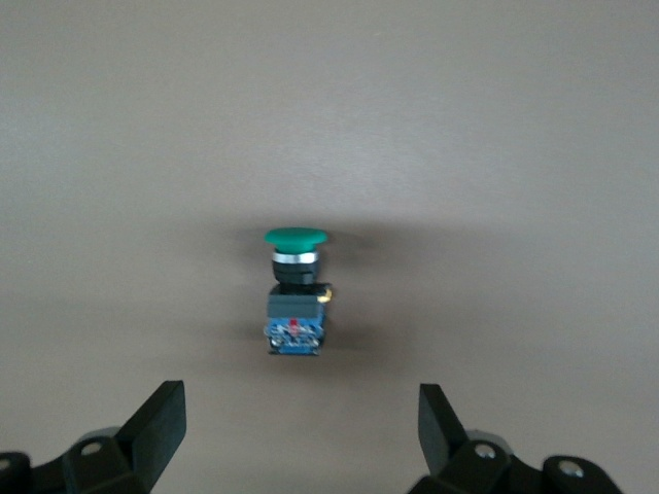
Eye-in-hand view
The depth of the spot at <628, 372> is 267 mm.
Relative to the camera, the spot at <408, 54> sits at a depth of 250 mm.
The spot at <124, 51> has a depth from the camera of 262 mm.
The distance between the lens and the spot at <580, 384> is 270 mm.
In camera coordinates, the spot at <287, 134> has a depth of 262 mm.
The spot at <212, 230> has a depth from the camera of 274 mm.
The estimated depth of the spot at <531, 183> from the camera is 255 mm.
